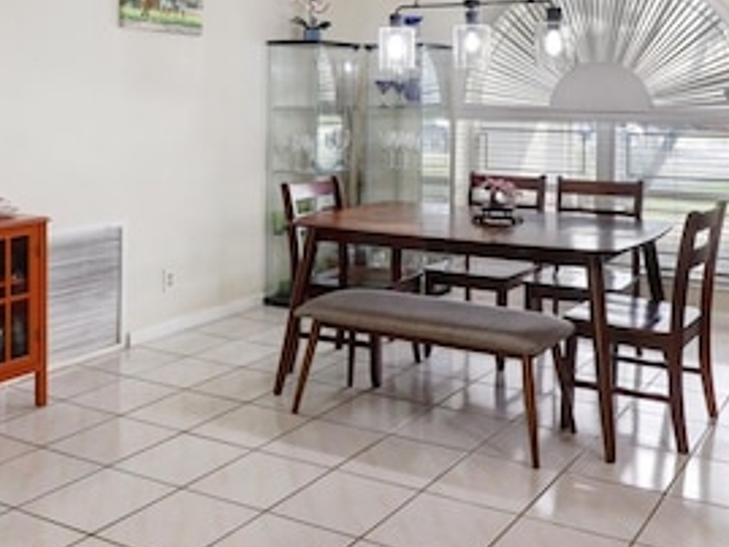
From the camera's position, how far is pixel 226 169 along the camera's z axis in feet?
17.6

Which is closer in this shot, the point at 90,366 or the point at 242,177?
the point at 90,366

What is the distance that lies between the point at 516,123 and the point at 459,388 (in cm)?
231

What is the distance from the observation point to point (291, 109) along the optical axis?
5.65 meters

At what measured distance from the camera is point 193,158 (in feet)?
16.8

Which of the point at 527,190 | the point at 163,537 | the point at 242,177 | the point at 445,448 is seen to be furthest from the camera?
the point at 242,177

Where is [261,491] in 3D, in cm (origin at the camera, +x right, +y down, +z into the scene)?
(-33, 71, 303)

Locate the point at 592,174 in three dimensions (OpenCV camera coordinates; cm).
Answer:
(147, -64, 540)

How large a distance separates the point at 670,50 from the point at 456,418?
9.22 ft

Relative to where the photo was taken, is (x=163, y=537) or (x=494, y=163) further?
(x=494, y=163)

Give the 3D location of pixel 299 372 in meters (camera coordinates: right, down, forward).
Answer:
(-0.27, 0.43, 3.97)

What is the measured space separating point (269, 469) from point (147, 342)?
1.96 meters

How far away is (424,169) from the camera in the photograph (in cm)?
591

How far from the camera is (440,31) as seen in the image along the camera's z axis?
19.3ft

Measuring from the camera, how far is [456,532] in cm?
269

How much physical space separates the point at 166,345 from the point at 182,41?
1.69 meters

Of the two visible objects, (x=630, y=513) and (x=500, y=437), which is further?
(x=500, y=437)

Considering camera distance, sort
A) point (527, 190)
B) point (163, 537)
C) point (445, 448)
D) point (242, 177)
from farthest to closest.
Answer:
point (242, 177) > point (527, 190) > point (445, 448) > point (163, 537)

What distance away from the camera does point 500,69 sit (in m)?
5.70

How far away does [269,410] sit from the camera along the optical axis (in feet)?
12.5

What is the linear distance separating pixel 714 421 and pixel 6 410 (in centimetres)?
298

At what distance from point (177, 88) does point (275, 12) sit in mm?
1028

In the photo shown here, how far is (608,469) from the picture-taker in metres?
3.09
